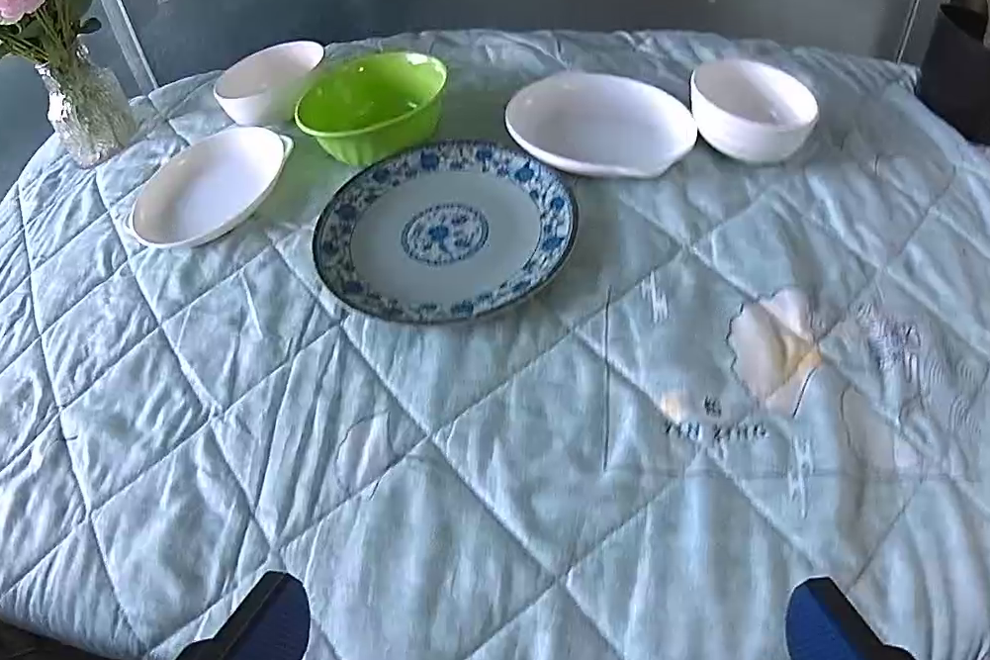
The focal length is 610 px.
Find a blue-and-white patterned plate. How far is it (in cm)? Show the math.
Position in the image: (443, 234)
Opposite edges: (318, 272), (571, 194)
Apparent span = sqrt((571 - 318)^2 + (272 - 194)^2) = 265 px
Physical span ≈ 17.8 cm
Distance from the camera = focal length * physical span / apparent span = 610 * 17.8 / 265 = 41.0 cm
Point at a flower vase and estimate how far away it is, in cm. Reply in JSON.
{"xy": [92, 117], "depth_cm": 47.4}
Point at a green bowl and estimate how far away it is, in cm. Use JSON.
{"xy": [372, 108], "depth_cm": 47.0}
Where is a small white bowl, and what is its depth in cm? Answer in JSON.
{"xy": [213, 184], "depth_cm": 44.8}
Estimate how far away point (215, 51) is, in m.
0.606
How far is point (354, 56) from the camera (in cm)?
52.3
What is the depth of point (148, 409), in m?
0.342
